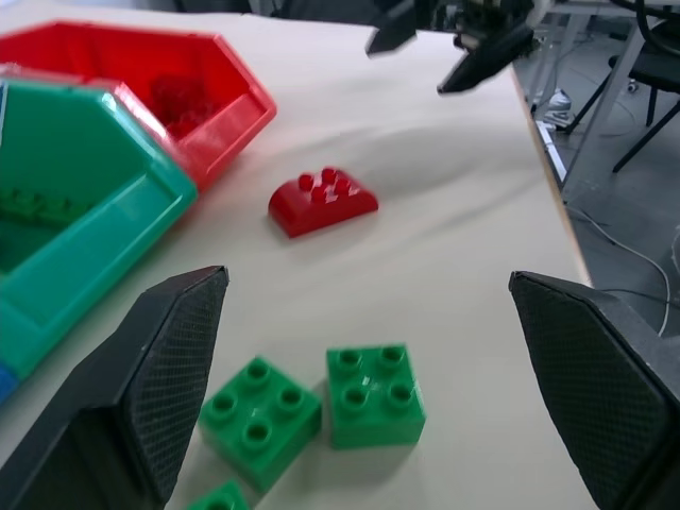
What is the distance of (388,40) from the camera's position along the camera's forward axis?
0.314m

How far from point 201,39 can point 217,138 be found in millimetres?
108

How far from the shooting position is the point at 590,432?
0.070 metres

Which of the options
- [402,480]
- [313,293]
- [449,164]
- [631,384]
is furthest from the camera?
[449,164]

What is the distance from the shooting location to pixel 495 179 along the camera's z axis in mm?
279

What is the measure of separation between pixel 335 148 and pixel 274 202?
9.1 centimetres

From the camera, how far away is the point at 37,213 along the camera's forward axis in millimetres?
228

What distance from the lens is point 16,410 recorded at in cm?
15.1

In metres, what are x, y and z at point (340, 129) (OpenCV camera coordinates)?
(0.000, -0.103, 0.338)

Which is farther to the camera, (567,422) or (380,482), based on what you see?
(380,482)

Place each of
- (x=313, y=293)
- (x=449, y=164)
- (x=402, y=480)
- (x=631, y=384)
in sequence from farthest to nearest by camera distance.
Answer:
(x=449, y=164) → (x=313, y=293) → (x=402, y=480) → (x=631, y=384)

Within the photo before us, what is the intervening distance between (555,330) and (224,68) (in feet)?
0.981

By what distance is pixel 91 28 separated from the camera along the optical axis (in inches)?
12.08

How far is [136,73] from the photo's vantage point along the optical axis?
0.323 m

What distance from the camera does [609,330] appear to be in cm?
6.8

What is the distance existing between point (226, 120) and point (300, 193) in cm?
7.4

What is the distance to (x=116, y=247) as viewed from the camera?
0.177 metres

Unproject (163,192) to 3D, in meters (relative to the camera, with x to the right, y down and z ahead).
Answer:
(-0.087, -0.032, 0.206)

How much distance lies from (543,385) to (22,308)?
161mm

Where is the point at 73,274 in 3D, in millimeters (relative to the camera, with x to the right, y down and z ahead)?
(-102, 7, 160)

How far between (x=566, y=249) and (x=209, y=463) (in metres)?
0.199

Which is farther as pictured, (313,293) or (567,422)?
(313,293)

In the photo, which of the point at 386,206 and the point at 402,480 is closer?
the point at 402,480
